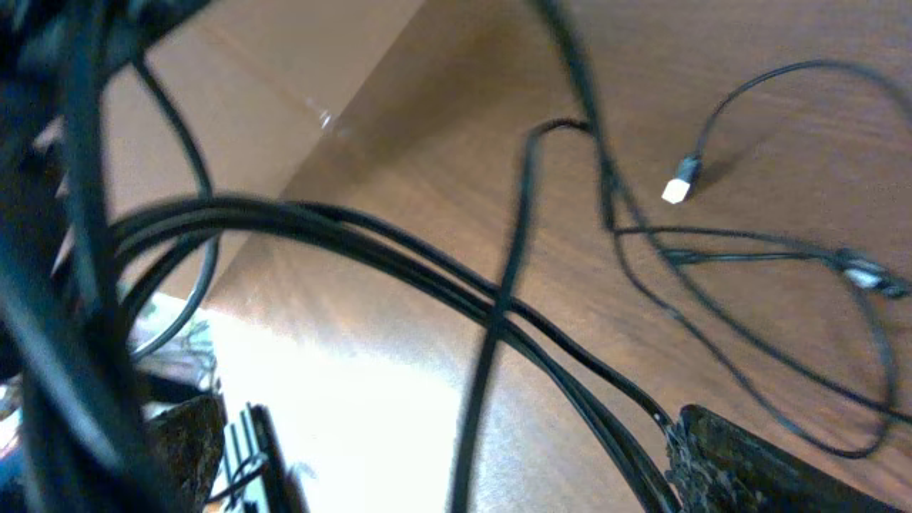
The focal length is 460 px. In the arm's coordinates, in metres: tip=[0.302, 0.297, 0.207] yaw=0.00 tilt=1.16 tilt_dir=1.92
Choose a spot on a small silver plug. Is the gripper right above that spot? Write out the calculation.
Small silver plug: pixel (679, 184)
Where the gripper would land: below the picture
Gap right in the picture ≈ 0.039 m
Gap up in the picture ≈ 0.200 m
Picture right, in the arm's axes = (cos(yaw), sin(yaw)) = (cos(0.00), sin(0.00)) = (1.000, 0.000)
Picture up, in the arm's axes = (-sin(yaw), cos(yaw)) = (0.000, 1.000)
Move = gap right × picture right + gap up × picture up = 0.039 × (1.000, 0.000) + 0.200 × (0.000, 1.000) = (0.039, 0.200) m
Goal = tip + move = (0.302, 0.297) + (0.039, 0.200) = (0.341, 0.497) m
Distance to move = √(0.039² + 0.200²) = 0.204 m
Lined up (within 0.02 m)? 0.204 ≥ 0.02, so no
